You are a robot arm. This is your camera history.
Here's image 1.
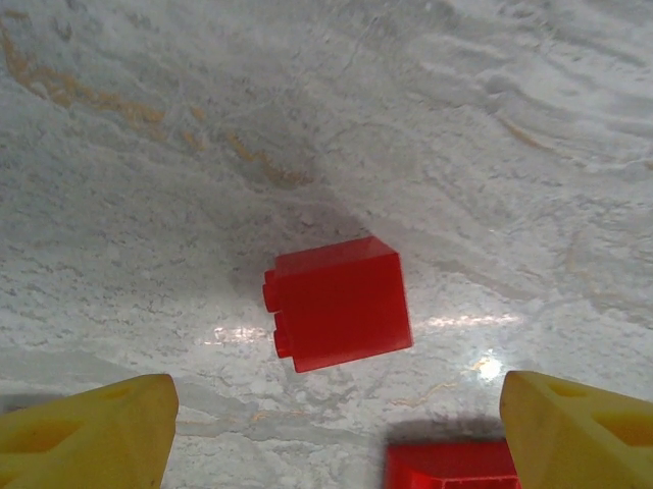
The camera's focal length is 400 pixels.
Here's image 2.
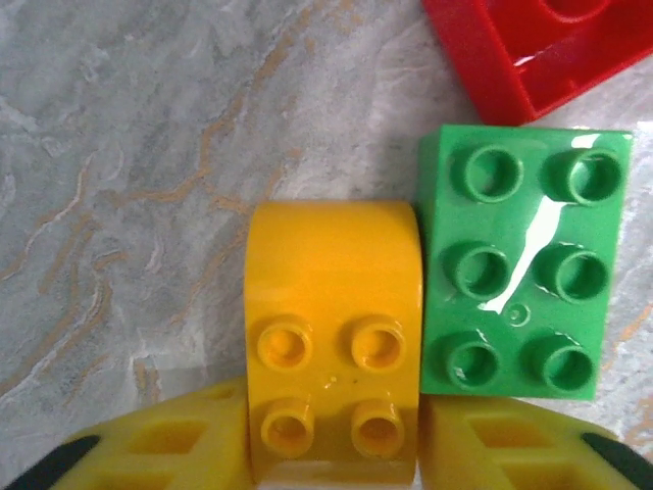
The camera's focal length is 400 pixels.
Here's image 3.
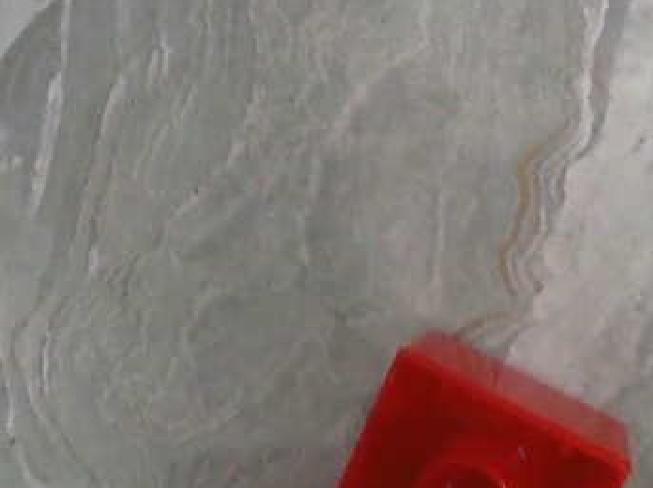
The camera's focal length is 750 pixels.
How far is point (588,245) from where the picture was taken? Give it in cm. The image puts point (588,245) at a depth of 10.8 cm.
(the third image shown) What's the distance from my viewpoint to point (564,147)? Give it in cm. Point (564,147) lies at roughly 10.9 cm from the camera.
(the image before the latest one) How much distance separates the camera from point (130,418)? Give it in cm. The z-distance from the camera to point (130,418) is 7.0 cm.
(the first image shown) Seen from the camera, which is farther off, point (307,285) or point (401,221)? Comparing point (307,285) with point (401,221), the object at greater depth is point (401,221).
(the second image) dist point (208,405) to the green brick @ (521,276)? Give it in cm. The estimated distance from the green brick @ (521,276) to point (208,405) is 6.1 cm.
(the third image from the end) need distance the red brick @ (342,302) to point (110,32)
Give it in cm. Taking depth into account, the red brick @ (342,302) and point (110,32) are 11.4 cm apart.
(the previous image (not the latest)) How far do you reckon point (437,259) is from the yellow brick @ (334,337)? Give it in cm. In the real scene, point (437,259) and the yellow brick @ (334,337) are separated by 2.2 cm, point to point.
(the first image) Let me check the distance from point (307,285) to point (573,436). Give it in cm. The distance separating point (307,285) and point (573,436) is roughly 7.4 cm.
